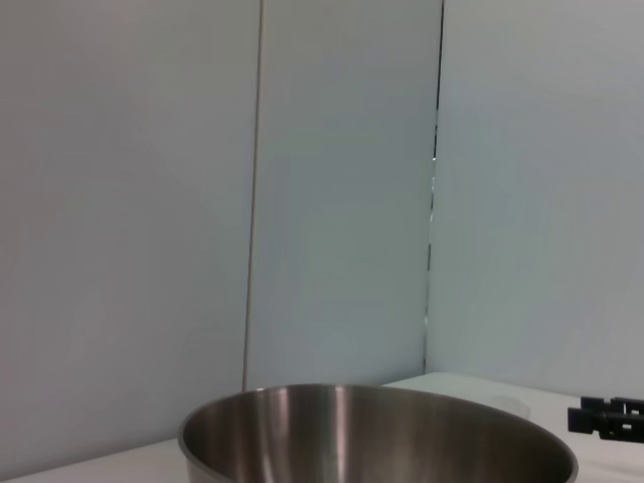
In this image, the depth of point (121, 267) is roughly 542 millimetres.
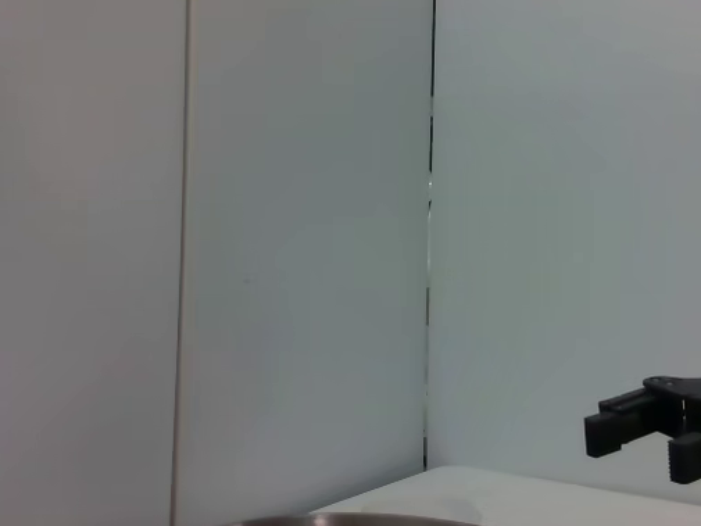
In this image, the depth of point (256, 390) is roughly 709 millimetres.
